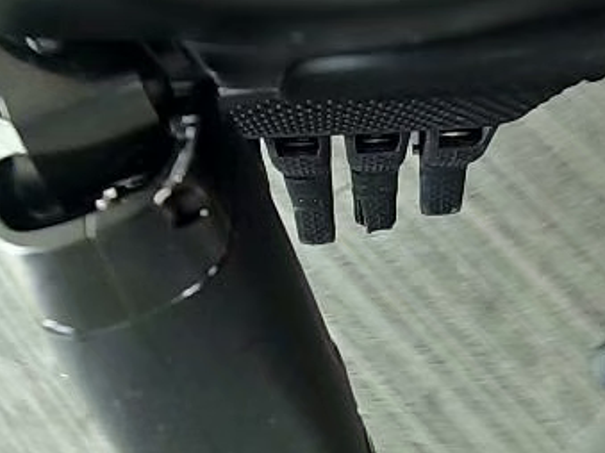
farther from camera: the spot at pixel (34, 346) or the spot at pixel (443, 270)? -> The spot at pixel (34, 346)
Which has more distance from the camera: the spot at pixel (70, 345) or the spot at pixel (571, 255)? -> The spot at pixel (571, 255)
For this image, determine the depth of the spot at pixel (320, 341). Round it. -> 8 centimetres
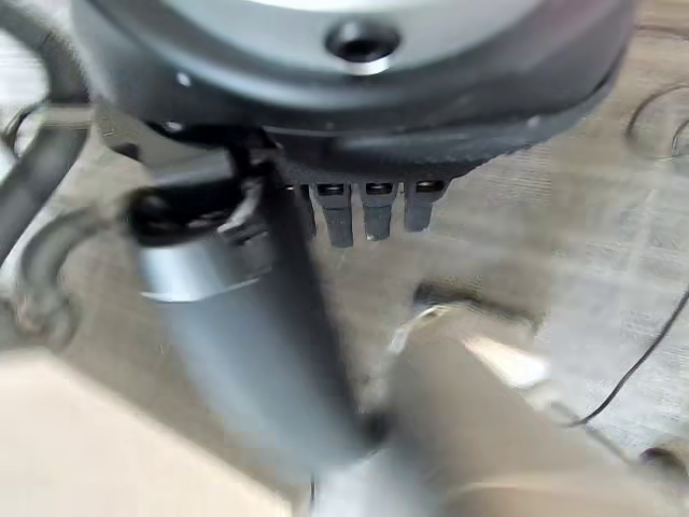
farther from camera: the spot at pixel (350, 409) or the spot at pixel (561, 212)? -> The spot at pixel (561, 212)
Which has more distance from the camera: the spot at pixel (308, 338) or the spot at pixel (603, 161)? -> The spot at pixel (603, 161)
For this image, determine the depth of the spot at pixel (548, 324). Round it. -> 56 centimetres
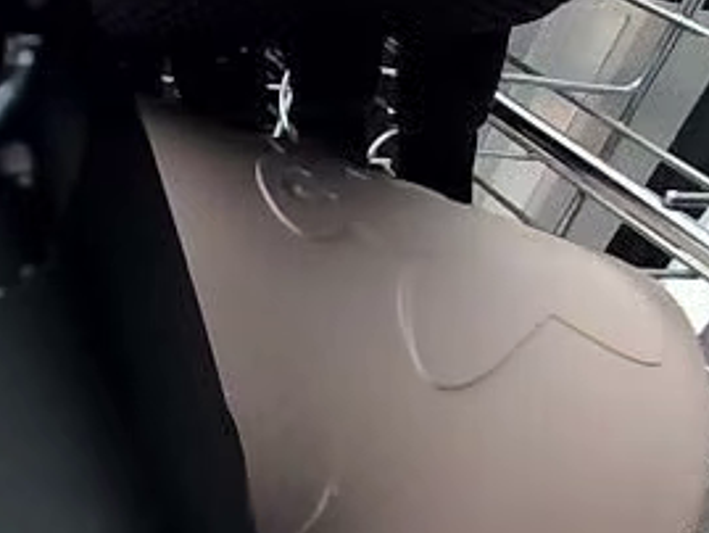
farther from camera: the spot at pixel (438, 441) or the spot at pixel (154, 418)? -> The spot at pixel (438, 441)
For this image, determine the depth of the spot at pixel (433, 325). Round it. -> 10 centimetres
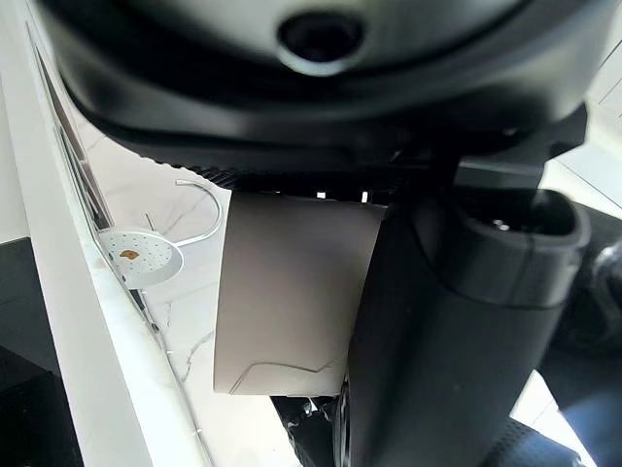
farther from camera: the spot at pixel (51, 105) or the spot at pixel (391, 314)? -> The spot at pixel (51, 105)
For this image, determine the depth of the spot at pixel (606, 436). Round it. -> 8 centimetres
